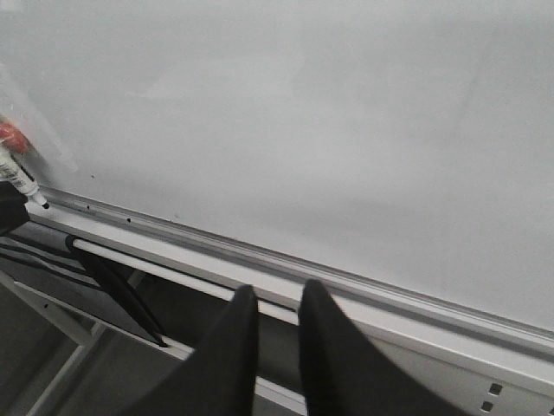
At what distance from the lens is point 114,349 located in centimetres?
128.3

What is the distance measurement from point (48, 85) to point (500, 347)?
32.6 centimetres

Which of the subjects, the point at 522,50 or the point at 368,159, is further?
the point at 368,159

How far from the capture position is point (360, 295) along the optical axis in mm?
295

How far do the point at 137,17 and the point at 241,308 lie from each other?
0.501 feet

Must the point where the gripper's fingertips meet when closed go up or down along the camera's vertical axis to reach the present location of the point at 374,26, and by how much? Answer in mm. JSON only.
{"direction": "up", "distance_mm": 91}

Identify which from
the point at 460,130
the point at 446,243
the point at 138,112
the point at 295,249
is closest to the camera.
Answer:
the point at 460,130

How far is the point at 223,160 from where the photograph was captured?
0.245 metres

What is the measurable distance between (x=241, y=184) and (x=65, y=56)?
0.119 meters

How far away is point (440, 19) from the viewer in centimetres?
13.8

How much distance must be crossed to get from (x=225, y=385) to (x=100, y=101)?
0.227 meters

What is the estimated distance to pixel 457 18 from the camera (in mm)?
136

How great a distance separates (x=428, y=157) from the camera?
0.592 ft

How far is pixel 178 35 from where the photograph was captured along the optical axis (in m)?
0.188

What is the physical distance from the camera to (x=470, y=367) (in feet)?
0.992

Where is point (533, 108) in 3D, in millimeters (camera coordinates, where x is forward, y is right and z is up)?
(147, 87, 31)

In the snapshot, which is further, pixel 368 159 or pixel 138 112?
pixel 138 112

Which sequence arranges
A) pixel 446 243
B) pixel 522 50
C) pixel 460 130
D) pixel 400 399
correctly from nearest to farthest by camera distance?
pixel 400 399 → pixel 522 50 → pixel 460 130 → pixel 446 243

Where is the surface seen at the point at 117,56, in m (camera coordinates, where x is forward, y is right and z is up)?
(0.217, -0.083, 0.072)

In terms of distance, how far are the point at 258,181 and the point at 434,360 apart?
0.200m

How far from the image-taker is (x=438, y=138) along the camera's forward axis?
17.1 centimetres

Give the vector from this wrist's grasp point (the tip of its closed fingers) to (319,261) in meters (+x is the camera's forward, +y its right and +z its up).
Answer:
(0.166, 0.026, -0.010)

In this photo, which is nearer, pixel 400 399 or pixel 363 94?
pixel 400 399

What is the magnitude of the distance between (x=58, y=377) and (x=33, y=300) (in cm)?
31.2

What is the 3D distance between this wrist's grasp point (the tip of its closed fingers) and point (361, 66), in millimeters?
98

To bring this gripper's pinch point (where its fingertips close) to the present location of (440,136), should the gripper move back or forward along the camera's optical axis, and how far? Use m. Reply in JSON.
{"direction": "forward", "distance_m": 0.053}

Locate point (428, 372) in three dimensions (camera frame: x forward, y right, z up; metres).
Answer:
(0.343, 0.119, -0.139)
